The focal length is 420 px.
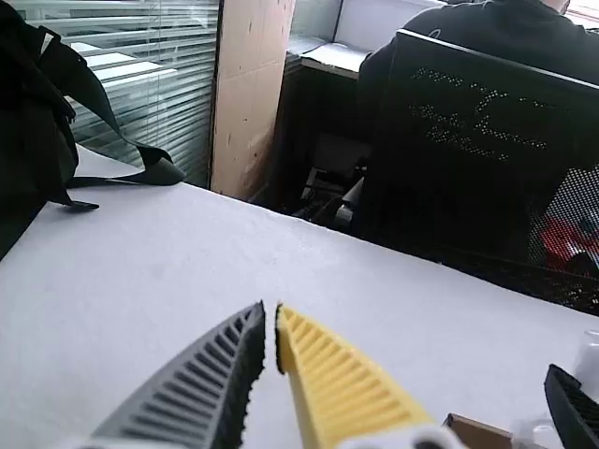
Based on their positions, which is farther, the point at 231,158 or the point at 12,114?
the point at 231,158

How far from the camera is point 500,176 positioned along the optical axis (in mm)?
602

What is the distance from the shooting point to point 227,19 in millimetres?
921

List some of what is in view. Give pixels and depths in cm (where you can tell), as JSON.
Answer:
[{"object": "black mesh chair", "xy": [488, 139]}, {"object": "dark bag", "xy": [37, 122], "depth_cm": 40.6}]

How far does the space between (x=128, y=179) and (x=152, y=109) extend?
15.18 inches

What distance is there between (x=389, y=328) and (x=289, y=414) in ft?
0.40

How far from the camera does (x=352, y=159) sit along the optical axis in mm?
1750

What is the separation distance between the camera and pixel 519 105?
1.770 feet

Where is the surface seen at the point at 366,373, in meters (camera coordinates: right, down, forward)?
(0.015, 0.033, 0.095)

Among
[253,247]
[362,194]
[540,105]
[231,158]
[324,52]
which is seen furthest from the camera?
[324,52]

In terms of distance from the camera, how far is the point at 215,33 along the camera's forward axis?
0.92 metres

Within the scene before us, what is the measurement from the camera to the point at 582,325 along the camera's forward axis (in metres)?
0.41

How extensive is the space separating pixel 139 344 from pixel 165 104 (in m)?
0.66

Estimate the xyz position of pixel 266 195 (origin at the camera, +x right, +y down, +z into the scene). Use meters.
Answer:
(-0.126, -0.120, 1.612)

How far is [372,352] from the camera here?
333 millimetres

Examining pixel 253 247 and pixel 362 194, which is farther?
pixel 362 194

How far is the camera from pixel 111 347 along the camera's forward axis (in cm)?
29.5

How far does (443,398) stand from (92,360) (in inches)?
9.65
